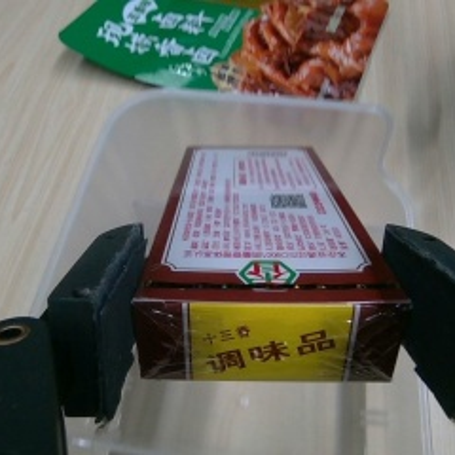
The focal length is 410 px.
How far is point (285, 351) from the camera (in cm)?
8.5
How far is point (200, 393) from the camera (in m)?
0.211
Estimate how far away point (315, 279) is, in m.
0.087
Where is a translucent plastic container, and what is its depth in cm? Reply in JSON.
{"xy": [184, 418], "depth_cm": 20.6}
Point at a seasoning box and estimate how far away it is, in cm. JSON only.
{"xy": [270, 302], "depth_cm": 8.1}
